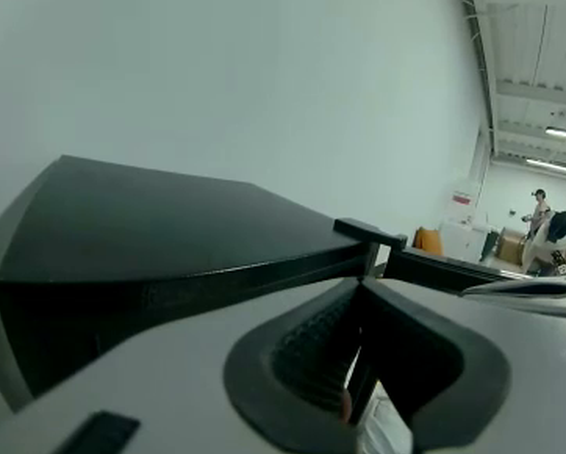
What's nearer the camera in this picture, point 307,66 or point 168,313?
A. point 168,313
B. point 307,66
A.
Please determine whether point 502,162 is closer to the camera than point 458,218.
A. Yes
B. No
B.
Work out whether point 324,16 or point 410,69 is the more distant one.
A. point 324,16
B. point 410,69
B.
